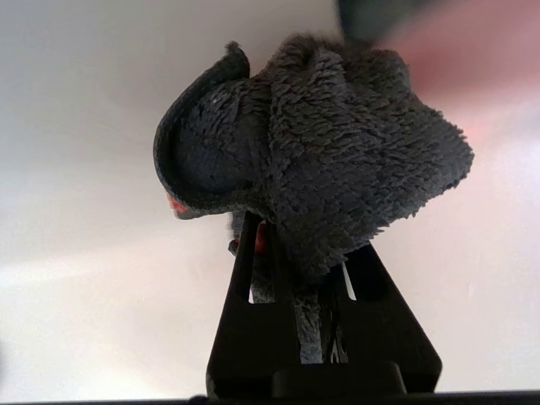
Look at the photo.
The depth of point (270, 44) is 19.1 cm.
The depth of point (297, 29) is 19.2 cm.
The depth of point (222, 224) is 24.6 cm.
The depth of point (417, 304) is 25.8 cm.
